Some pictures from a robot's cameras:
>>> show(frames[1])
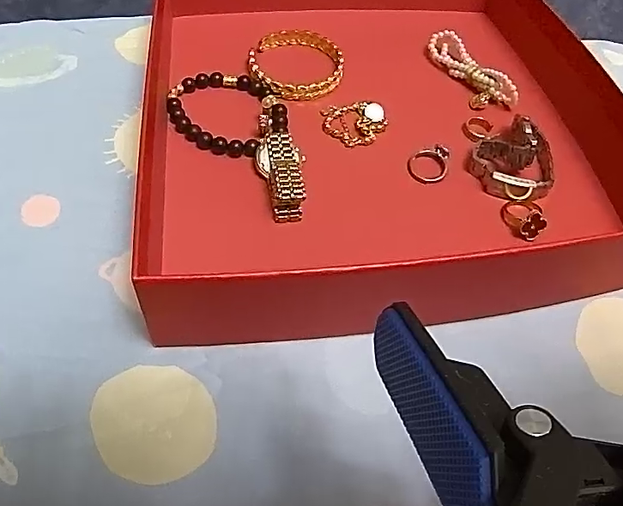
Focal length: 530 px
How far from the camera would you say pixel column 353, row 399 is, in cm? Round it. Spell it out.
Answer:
Nineteen centimetres
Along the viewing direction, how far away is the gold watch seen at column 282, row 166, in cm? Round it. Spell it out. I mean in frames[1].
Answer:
Twenty-four centimetres
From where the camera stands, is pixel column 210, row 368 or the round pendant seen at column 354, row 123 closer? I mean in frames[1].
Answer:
Pixel column 210, row 368
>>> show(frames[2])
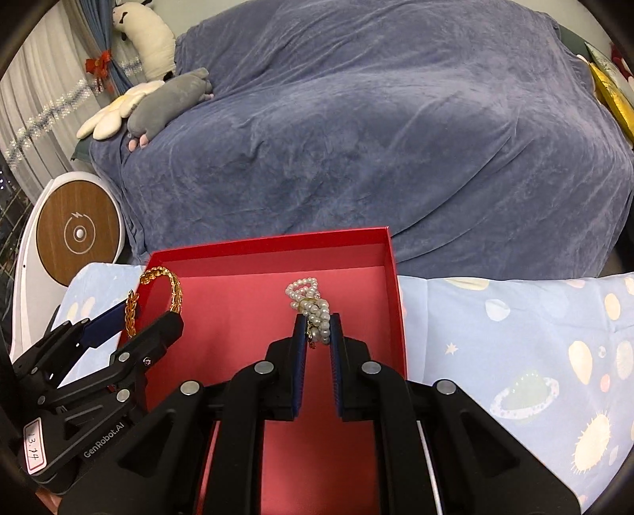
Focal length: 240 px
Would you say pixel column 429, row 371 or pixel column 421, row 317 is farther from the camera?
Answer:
Pixel column 421, row 317
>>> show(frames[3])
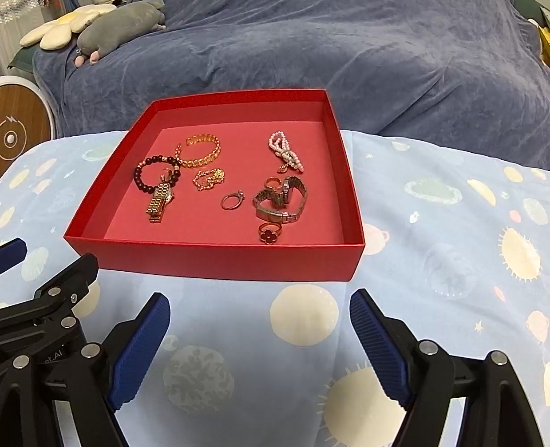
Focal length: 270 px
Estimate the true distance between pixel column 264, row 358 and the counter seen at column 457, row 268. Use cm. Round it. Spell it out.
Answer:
Eighteen centimetres
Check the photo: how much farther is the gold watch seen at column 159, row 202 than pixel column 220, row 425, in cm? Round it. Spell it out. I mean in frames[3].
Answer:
Eleven centimetres
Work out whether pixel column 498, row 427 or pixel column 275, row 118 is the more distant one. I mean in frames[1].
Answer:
Pixel column 275, row 118
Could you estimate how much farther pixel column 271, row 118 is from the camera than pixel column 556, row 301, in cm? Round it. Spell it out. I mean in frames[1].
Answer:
Five centimetres
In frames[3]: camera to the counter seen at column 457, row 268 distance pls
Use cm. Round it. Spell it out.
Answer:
Twenty centimetres
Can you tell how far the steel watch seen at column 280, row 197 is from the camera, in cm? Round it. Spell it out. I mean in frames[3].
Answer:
Twenty-four centimetres
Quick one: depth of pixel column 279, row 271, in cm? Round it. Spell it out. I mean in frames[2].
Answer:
Twenty-three centimetres
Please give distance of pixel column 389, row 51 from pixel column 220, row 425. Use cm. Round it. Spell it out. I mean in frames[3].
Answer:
Eighty-six centimetres
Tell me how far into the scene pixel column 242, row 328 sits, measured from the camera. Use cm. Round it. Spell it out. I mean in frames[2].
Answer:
Twenty-one centimetres
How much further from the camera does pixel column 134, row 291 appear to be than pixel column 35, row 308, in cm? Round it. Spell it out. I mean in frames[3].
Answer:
Thirteen centimetres
